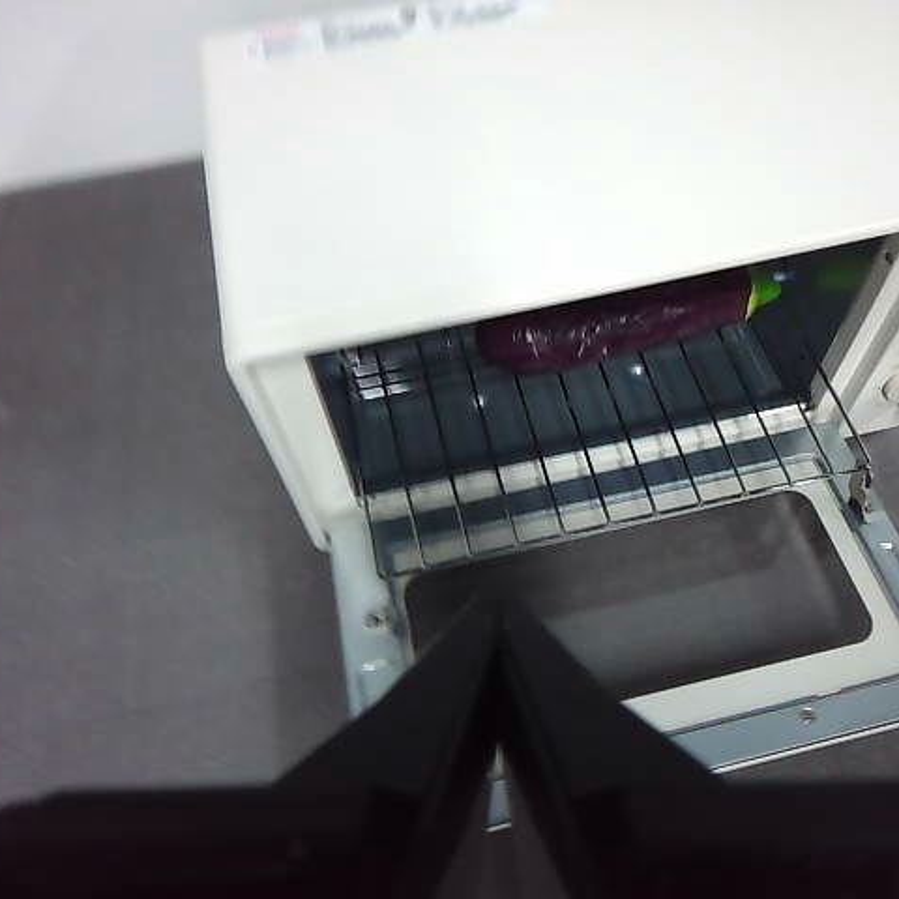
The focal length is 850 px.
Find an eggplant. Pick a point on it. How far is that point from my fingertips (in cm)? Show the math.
Where the fingertips would meet: pixel (502, 655), depth ≈ 12.3 cm
Eggplant: pixel (613, 330), depth ≈ 42.9 cm
Forward = object depth − fingertip depth = 42.9 − 12.3 = 30.6 cm
Right of the fingertips ≈ 5.8 cm
Down from the fingertips ≈ -9.1 cm
Distance = √(forward² + right² + down²) = √(30.6² + 5.8² + (-9.1)²) = 32.4 cm
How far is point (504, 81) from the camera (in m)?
0.388
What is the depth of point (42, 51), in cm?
58.8
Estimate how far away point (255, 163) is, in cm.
36.3
